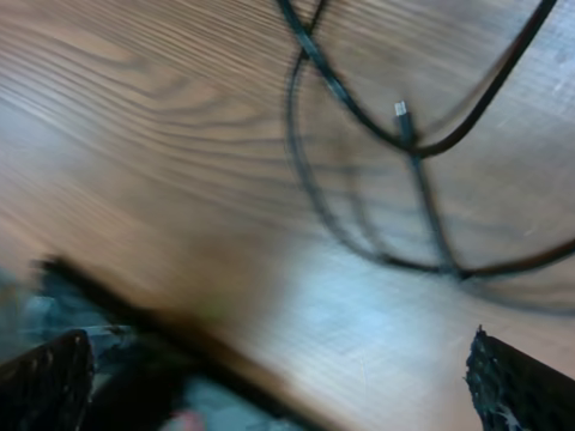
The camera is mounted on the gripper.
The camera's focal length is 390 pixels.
### At what distance from the camera does point (428, 278) appear?
23.5 cm

### I'm trying to figure out if point (532, 93) or point (165, 49) is closer to the camera. Which?
point (532, 93)

### Is it point (262, 152) or point (509, 95) that's farther from the camera?
point (262, 152)

### How far away from the viewer does point (48, 24) sit?
28.3 cm

### Camera distance of point (149, 117)?
27.6 cm

